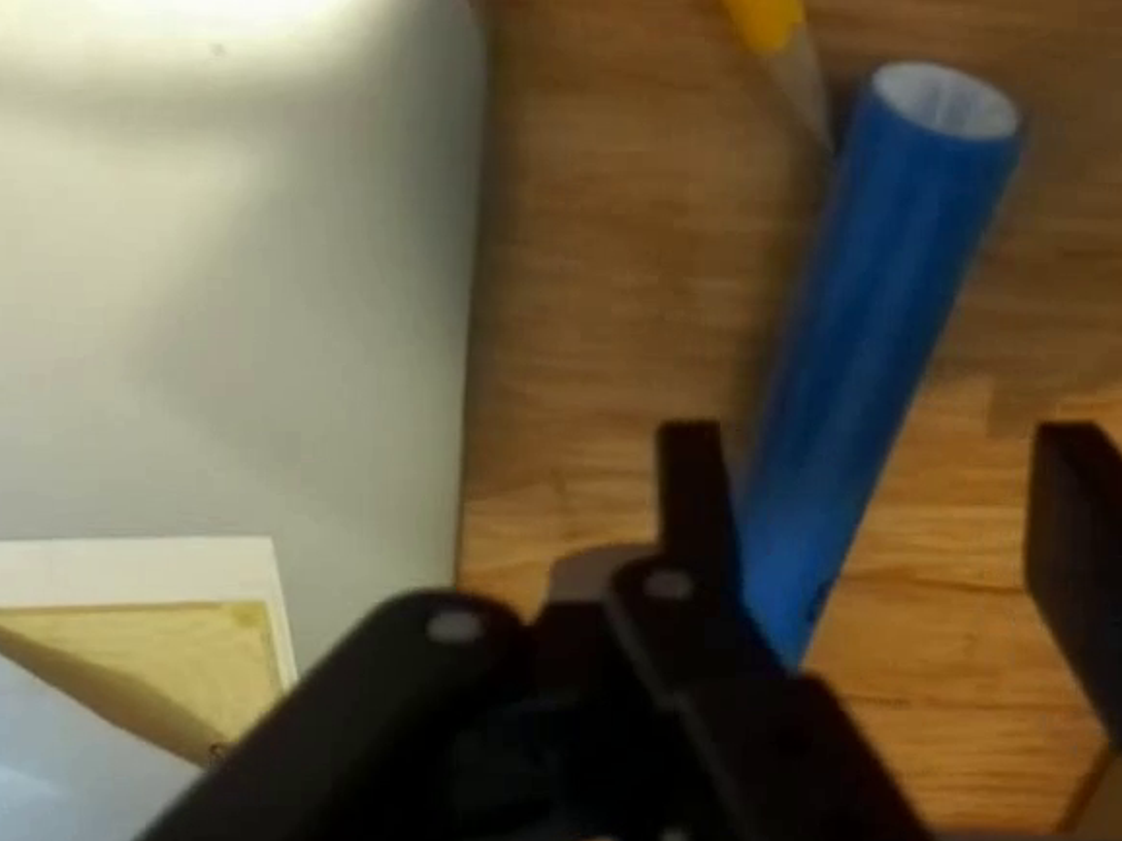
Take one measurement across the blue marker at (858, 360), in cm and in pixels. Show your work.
Actual size ≈ 1.7 cm
Endpoints: (785, 329), (917, 386)
Apparent size = √((917 − 785)² + (386 − 329)²) = 144 px
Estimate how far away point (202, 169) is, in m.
0.15
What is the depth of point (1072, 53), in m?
0.16
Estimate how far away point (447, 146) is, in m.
0.15
